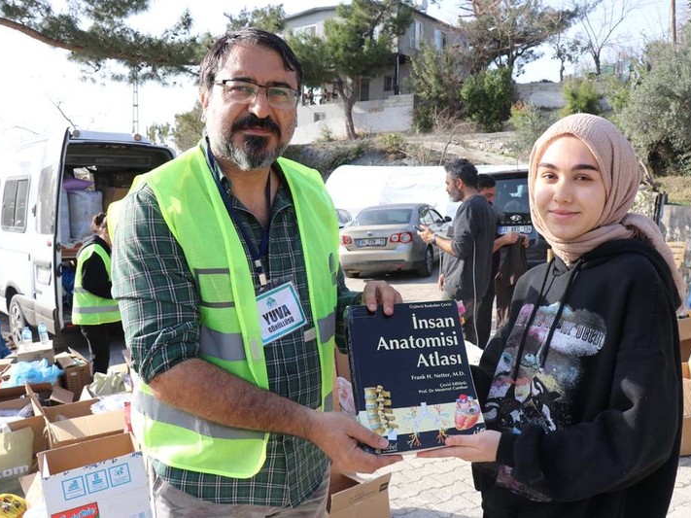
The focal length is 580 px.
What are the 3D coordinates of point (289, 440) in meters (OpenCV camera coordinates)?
(-0.17, 0.55, 1.76)

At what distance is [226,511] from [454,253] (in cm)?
414

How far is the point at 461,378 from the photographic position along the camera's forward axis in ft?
5.47

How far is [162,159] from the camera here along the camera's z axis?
8073mm

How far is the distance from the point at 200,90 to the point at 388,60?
39.2 metres

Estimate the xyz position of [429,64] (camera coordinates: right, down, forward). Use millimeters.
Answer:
(5143, -11948, 35771)

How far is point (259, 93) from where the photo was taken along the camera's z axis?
1785 mm

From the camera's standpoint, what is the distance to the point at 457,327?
176cm

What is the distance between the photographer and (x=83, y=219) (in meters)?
8.17

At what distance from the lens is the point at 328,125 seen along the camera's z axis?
4018cm

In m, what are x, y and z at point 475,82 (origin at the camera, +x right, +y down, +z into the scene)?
(7.66, -10.40, 34.13)

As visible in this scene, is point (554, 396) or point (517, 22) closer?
point (554, 396)

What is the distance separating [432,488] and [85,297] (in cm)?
349

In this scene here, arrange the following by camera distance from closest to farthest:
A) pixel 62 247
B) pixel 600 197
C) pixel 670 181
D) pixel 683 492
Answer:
pixel 600 197 < pixel 683 492 < pixel 62 247 < pixel 670 181

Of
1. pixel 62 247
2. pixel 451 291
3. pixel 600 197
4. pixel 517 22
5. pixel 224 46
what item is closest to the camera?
pixel 600 197

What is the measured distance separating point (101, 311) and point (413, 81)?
34594 mm

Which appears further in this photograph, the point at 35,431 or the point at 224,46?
the point at 35,431

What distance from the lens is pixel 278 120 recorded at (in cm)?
184

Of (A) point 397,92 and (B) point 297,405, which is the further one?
(A) point 397,92

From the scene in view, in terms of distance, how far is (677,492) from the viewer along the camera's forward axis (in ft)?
12.0

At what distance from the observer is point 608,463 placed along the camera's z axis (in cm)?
136

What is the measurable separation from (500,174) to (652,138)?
14.7 meters

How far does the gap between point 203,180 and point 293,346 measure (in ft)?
1.87
